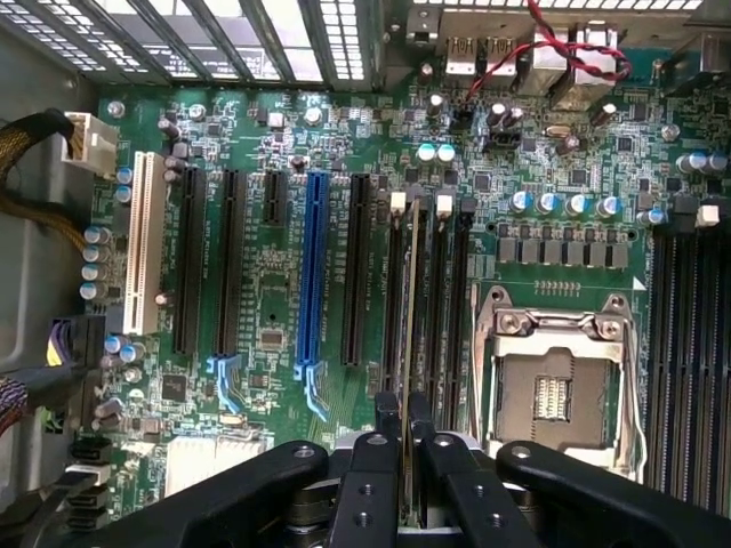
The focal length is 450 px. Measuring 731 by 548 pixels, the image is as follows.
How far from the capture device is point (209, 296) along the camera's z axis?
0.724ft

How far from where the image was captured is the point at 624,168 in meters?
0.213

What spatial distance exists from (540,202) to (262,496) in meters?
0.175

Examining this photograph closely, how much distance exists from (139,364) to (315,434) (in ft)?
0.309

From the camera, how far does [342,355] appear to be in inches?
8.35

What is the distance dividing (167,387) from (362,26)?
0.184 meters

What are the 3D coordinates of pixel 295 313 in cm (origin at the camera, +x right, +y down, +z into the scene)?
(-3.4, 1.7, 21.9)

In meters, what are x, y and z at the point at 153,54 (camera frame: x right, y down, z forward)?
(-0.092, -0.099, 0.195)

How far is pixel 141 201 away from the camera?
0.683 feet

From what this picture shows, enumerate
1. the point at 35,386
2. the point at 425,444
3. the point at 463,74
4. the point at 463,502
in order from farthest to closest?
the point at 463,74 > the point at 35,386 > the point at 425,444 > the point at 463,502

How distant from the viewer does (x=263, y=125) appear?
0.222m

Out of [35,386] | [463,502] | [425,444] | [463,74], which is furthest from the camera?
[463,74]

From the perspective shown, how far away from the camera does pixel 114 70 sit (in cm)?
21.1

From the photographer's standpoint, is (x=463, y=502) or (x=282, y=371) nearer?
(x=463, y=502)

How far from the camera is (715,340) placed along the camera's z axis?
209 millimetres

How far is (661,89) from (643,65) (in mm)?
17

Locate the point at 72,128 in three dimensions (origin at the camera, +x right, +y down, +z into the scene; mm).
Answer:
(-121, -63, 184)

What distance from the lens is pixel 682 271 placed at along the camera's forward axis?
205mm

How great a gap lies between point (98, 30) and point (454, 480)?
206 millimetres

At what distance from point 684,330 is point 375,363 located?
5.70 inches

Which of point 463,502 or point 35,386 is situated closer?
point 463,502

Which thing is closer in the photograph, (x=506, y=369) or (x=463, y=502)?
(x=463, y=502)

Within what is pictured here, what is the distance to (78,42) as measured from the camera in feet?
0.611
